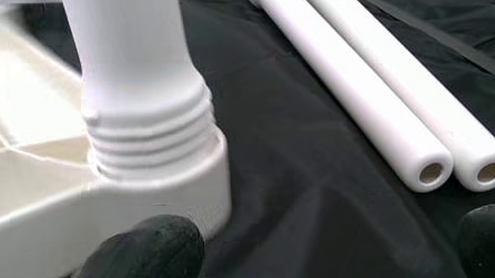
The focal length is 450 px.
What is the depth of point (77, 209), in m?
0.151
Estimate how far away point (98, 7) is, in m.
0.133
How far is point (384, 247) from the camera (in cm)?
18.5
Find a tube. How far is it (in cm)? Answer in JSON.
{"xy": [421, 160], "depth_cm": 20.5}
